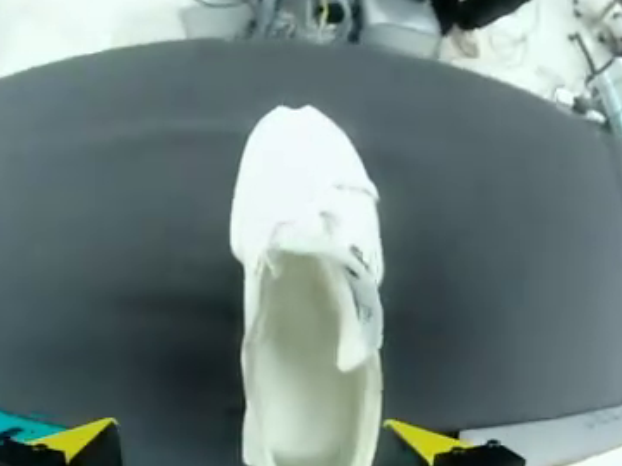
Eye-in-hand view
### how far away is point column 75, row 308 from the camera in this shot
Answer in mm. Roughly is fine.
259 mm

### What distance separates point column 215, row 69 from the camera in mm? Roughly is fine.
324 mm

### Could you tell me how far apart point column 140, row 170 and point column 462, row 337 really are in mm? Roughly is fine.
312 mm

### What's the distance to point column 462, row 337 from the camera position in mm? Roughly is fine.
284 mm

